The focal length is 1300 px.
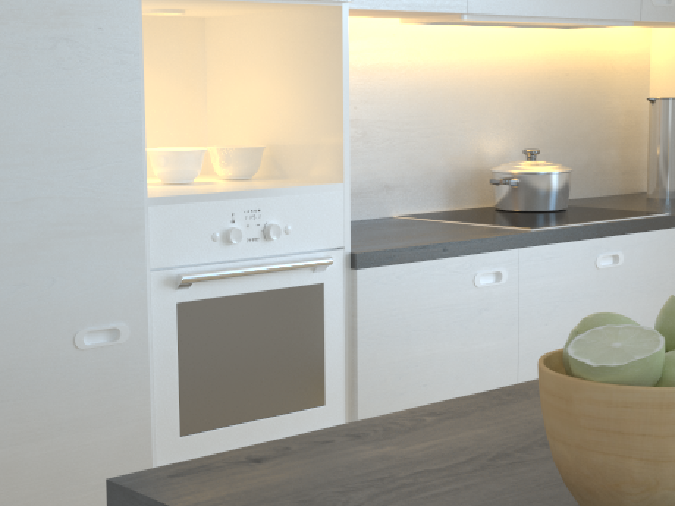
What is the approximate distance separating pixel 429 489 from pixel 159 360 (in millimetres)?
1613

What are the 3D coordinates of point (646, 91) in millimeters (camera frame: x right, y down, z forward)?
(1147, -599, 4850)

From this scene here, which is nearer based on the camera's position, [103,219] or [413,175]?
[103,219]

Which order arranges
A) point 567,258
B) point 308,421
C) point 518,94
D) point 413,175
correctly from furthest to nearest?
point 518,94 → point 413,175 → point 567,258 → point 308,421

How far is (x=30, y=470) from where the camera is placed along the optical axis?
8.61 ft

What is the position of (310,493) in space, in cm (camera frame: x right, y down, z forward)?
(-3, 24, 128)

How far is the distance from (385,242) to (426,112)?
85 centimetres

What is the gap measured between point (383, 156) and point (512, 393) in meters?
2.36

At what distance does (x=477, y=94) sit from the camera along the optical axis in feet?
14.0

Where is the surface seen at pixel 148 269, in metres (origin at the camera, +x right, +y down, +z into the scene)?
(-0.41, 0.04, 2.80)

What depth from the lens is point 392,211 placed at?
13.3 feet

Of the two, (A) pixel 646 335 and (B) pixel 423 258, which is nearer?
(A) pixel 646 335

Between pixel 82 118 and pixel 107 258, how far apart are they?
0.97 ft

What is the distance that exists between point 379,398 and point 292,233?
0.50 metres

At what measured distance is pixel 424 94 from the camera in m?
4.09

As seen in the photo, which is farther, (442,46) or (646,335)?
(442,46)

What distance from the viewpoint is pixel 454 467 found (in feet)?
4.49

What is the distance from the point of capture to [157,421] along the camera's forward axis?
112 inches

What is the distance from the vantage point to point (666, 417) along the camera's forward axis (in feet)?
3.64

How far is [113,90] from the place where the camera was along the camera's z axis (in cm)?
268

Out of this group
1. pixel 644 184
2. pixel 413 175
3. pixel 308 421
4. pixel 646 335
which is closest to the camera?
pixel 646 335

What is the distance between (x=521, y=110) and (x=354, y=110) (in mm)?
759

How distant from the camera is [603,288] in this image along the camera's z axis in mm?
3823
